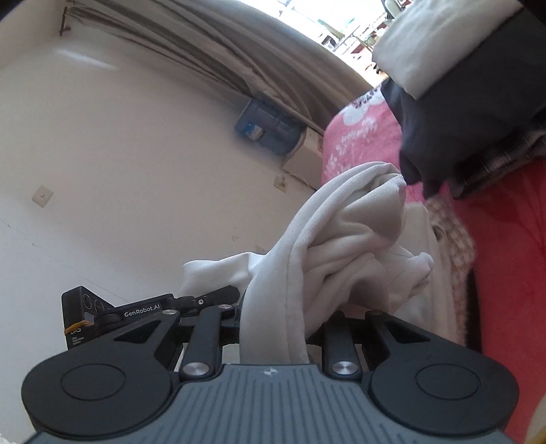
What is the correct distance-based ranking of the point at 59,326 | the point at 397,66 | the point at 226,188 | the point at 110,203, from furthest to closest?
the point at 226,188 > the point at 110,203 > the point at 59,326 > the point at 397,66

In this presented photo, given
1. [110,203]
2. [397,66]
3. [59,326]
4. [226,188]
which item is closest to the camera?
[397,66]

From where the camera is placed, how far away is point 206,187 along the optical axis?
130.8 cm

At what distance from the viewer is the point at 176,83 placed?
1.490 metres

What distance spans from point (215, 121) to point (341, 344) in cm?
170.2

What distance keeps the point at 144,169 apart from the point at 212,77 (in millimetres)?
759

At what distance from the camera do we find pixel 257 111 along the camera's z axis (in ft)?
4.607

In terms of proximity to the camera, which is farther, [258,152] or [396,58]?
[258,152]

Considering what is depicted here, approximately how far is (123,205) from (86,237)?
0.768 feet

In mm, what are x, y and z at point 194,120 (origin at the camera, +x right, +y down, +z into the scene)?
(-480, -715, 1450)

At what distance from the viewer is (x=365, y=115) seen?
0.538 m

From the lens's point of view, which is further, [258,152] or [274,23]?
[258,152]

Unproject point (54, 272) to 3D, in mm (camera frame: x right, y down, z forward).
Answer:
(-865, 148, 745)

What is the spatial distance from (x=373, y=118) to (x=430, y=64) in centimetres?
38.0

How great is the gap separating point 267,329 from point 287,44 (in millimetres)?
1533

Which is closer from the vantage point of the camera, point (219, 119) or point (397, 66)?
point (397, 66)

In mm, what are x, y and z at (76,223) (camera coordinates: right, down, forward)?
(-840, -49, 871)

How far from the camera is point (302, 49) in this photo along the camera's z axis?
3.800 ft

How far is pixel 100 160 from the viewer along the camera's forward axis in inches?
40.73

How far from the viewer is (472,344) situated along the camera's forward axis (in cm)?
16.9

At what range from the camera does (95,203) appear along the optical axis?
3.126ft

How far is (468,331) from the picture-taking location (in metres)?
0.179

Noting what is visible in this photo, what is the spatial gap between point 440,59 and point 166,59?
1.887 meters
